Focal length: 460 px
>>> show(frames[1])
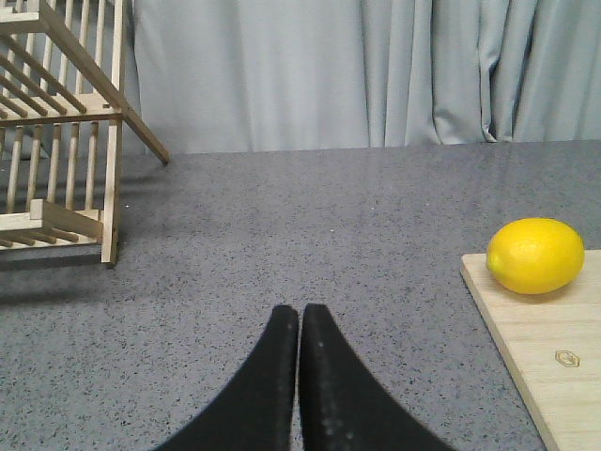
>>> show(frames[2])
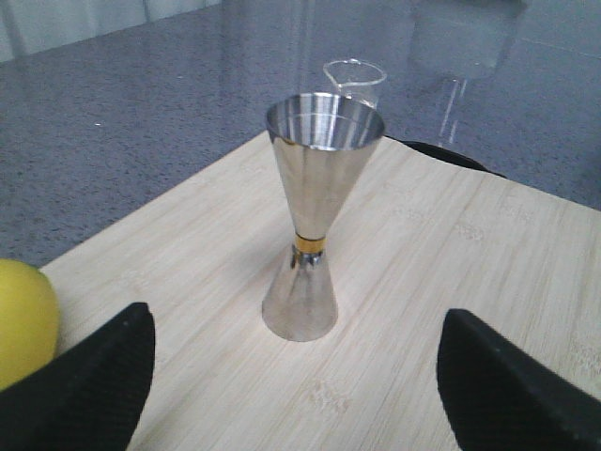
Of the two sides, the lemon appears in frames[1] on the right.
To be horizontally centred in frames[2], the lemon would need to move right.
